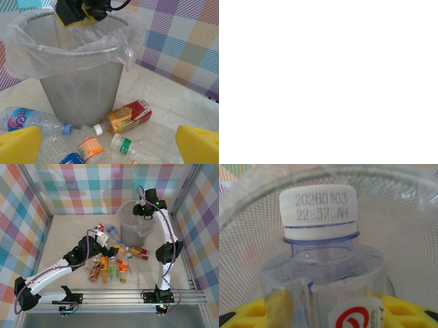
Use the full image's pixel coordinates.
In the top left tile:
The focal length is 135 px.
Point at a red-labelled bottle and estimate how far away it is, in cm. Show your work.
Pixel: (128, 116)
Opposite edges: (101, 127), (149, 107)
Apparent span = √((149 - 101)² + (127 - 107)²) = 52 px
True span ≈ 15.8 cm
Depth = focal length · true span / apparent span = 135 · 15.8 / 52 = 41.0 cm
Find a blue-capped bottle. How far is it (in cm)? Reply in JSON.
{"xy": [27, 119], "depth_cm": 35.4}
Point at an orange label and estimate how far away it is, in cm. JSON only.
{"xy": [90, 149], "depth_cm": 31.7}
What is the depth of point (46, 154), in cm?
31.6
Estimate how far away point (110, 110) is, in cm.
43.2
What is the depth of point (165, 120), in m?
0.458
